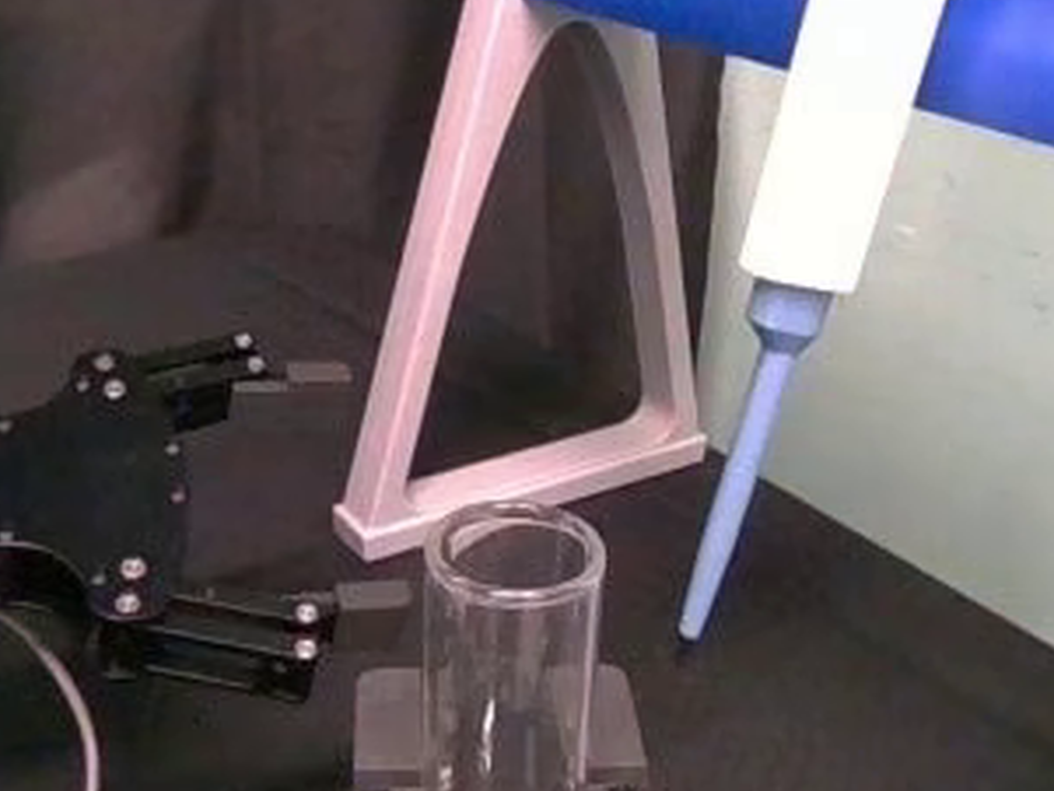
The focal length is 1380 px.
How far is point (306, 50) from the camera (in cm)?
82.1
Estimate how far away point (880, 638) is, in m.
0.48
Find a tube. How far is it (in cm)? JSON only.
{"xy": [509, 614], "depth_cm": 13.5}
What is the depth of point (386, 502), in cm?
52.3
